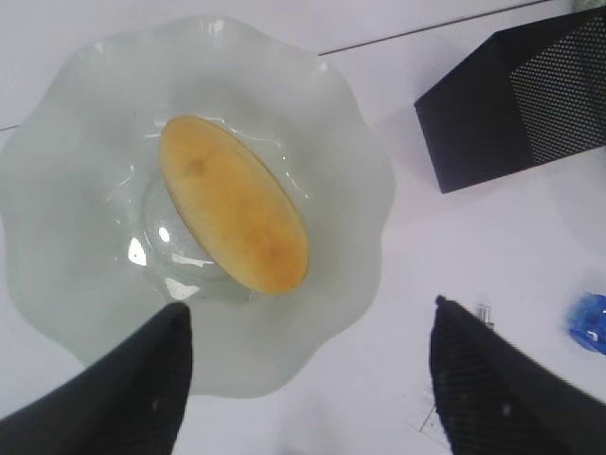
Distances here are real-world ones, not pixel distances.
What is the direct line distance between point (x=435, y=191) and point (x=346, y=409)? About 0.162 m.
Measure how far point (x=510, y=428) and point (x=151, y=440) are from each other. About 0.067 m.
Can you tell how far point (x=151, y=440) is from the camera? About 0.093 m.
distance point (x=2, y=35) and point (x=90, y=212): About 0.132 m.
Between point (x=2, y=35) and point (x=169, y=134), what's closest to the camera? Point (x=169, y=134).
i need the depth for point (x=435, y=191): About 0.337 m.
